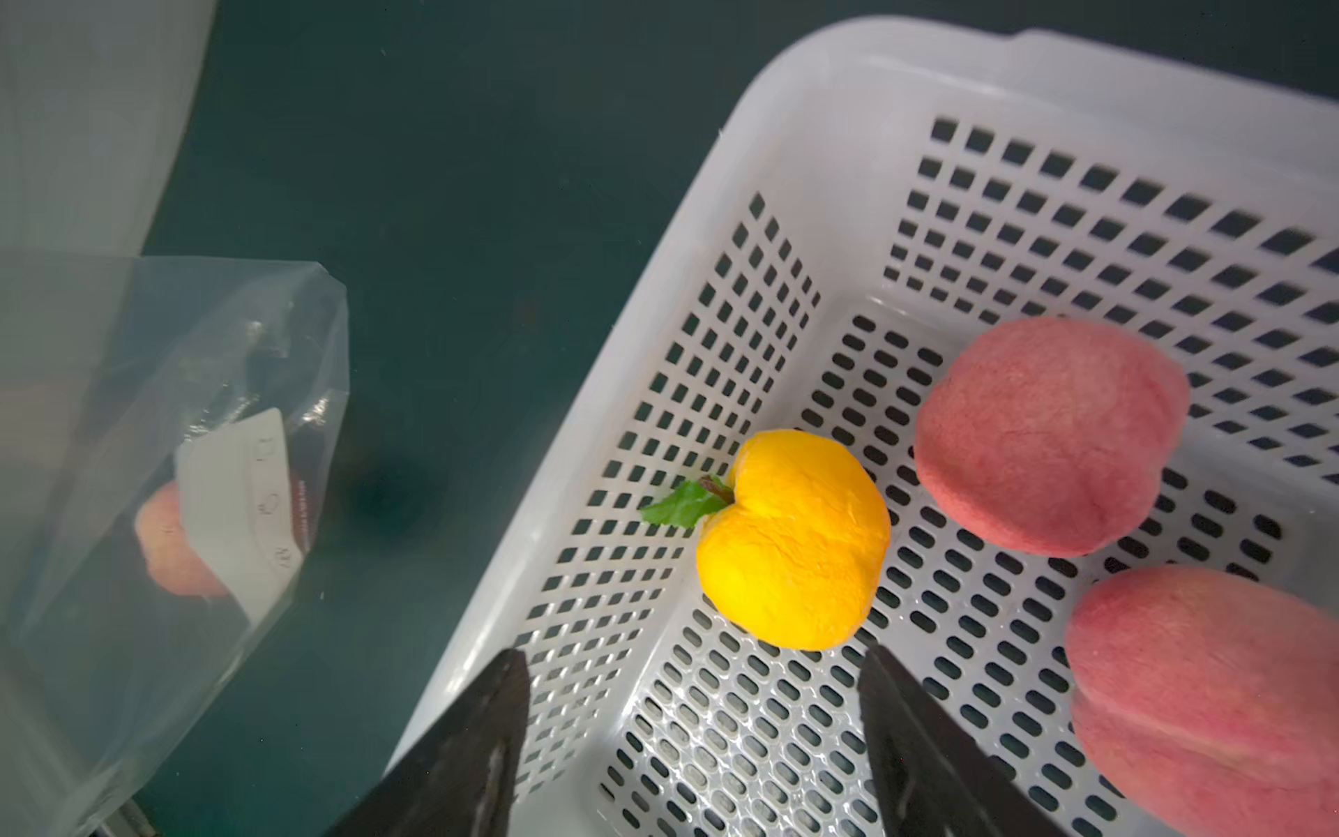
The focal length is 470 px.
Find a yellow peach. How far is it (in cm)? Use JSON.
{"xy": [794, 540], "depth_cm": 15.5}
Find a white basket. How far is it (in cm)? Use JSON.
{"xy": [798, 86], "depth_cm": 13.6}
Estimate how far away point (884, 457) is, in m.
0.217
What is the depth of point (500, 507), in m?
0.279
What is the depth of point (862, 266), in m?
0.207
